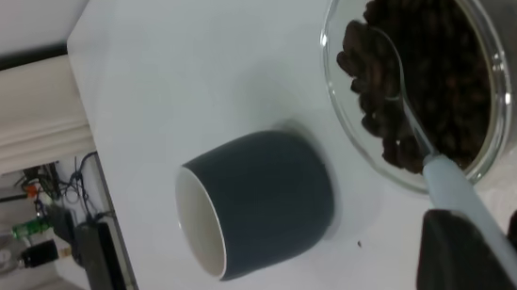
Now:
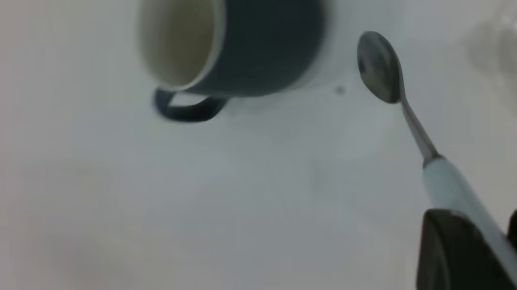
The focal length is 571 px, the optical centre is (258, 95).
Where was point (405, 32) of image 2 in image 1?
[394, 203]
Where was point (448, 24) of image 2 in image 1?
[423, 202]
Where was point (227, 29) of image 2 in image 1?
[230, 237]
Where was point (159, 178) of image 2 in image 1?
out of view
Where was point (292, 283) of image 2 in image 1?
out of view
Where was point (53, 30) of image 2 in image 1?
[160, 159]
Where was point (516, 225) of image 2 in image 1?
on the gripper
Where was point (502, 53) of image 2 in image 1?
hidden
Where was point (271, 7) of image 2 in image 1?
[271, 198]
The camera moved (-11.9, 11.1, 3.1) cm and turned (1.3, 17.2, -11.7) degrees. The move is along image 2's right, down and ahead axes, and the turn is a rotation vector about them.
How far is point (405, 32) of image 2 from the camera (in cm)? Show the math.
Same point in image 1: (394, 203)
Lens distortion: small
Corrected for the turn = (394, 203) rotated by (-1.3, -17.2, 11.7) degrees = (196, 222)
Parallax in x = 196 - 405 = -209 px
Pixels from centre = 196 - 258 = -62 px
Depth = (focal length * move right - pixels from centre * move ahead) / parallax = (571 * (-11.9) - (-62) * 3.1) / (-209) = (-6794.9 - (-192.2)) / (-209) = -6602.7 / (-209) = 31.6 cm
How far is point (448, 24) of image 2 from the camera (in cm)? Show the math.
Same point in image 1: (423, 202)
Lens distortion: small
Corrected for the turn = (423, 202) rotated by (-1.3, -17.2, 11.7) degrees = (223, 225)
Parallax in x = 223 - 448 = -225 px
Pixels from centre = 223 - 258 = -35 px
Depth = (focal length * move right - pixels from centre * move ahead) / parallax = (571 * (-11.9) - (-35) * 3.1) / (-225) = (-6794.9 - (-108.5)) / (-225) = -6686.4 / (-225) = 29.7 cm
